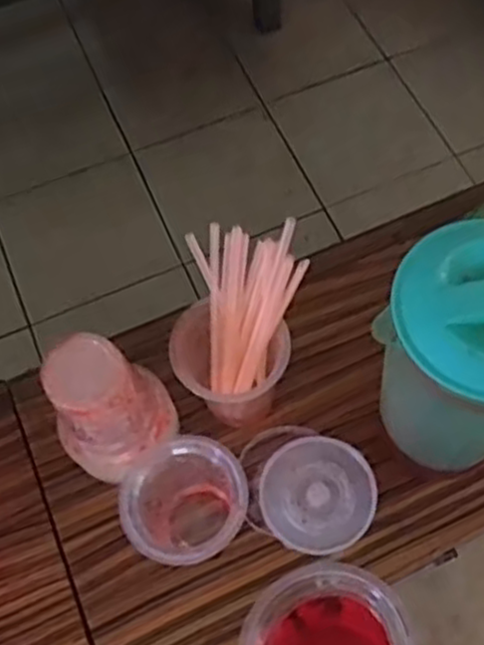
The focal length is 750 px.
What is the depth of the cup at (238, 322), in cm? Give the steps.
Edges: (285, 220), (255, 422)
Real size ≈ 16.0 cm
Apparent size = √((285 - 255)² + (422 - 220)²) = 204 px
Depth = focal length · real size / apparent size = 750 · 16.0 / 204 = 58.8 cm
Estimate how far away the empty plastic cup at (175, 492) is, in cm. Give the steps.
Edges: (117, 497), (249, 497)
Real size ≈ 10.0 cm
Apparent size = 249 - 117 = 132 px
Depth = focal length · real size / apparent size = 750 · 10.0 / 132 = 56.8 cm
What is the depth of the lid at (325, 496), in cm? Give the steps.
Edges: (317, 435), (317, 556)
Real size ≈ 9.9 cm
Apparent size = 556 - 435 = 121 px
Depth = focal length · real size / apparent size = 750 · 9.9 / 121 = 61.4 cm
